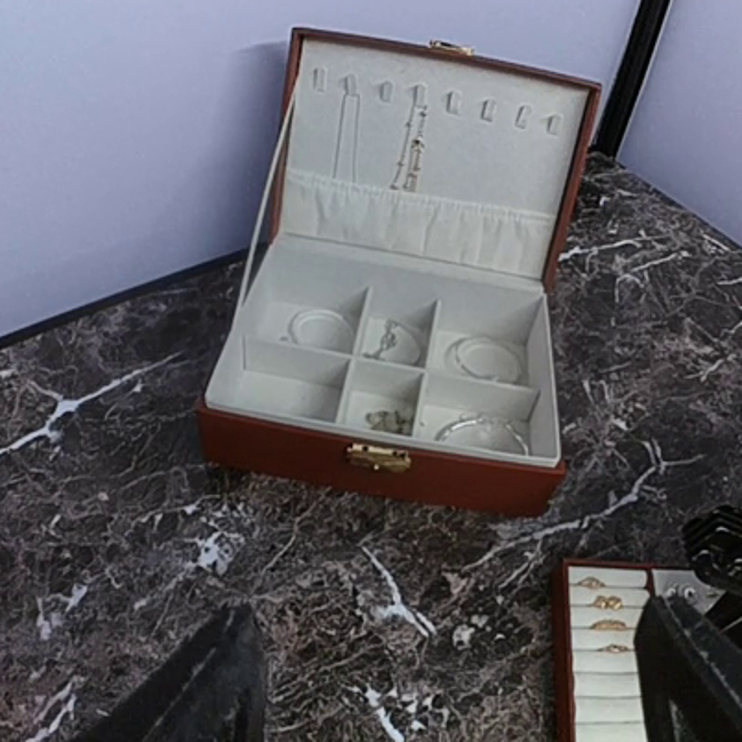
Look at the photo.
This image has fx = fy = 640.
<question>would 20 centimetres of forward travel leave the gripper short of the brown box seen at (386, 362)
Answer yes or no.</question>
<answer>Yes.</answer>
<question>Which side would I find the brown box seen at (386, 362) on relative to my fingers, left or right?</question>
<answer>Left.</answer>
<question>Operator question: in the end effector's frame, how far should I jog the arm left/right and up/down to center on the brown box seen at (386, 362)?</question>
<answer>Left by 4.2 centimetres / down by 13.4 centimetres.</answer>
